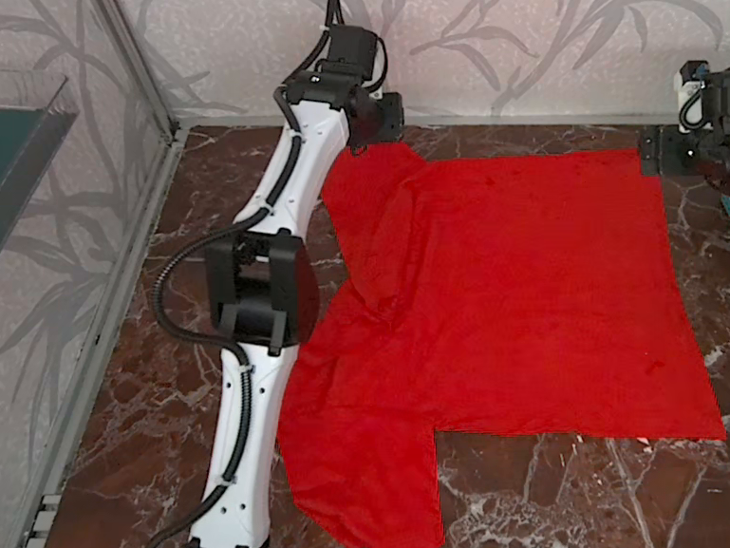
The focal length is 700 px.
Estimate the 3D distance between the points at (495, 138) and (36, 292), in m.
0.725
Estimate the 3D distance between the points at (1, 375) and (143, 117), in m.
0.505
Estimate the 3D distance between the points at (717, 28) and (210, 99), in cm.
88.3
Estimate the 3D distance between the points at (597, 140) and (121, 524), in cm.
89.1
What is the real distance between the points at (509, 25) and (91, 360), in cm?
80.3
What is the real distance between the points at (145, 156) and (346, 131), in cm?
62.4
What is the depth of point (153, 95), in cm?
119.5
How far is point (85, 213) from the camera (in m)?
1.051
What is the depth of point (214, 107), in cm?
125.3
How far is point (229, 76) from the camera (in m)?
1.215
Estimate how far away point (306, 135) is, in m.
0.749
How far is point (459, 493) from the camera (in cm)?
83.9
